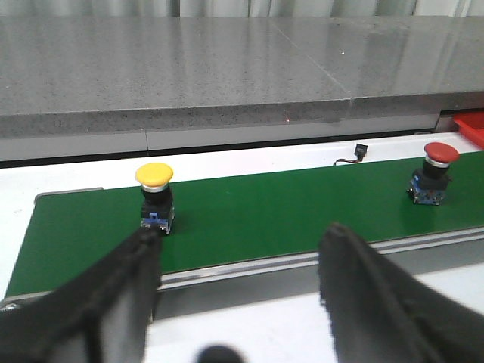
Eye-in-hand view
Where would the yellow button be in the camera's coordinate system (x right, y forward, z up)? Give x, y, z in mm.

(-92, 384, -10)

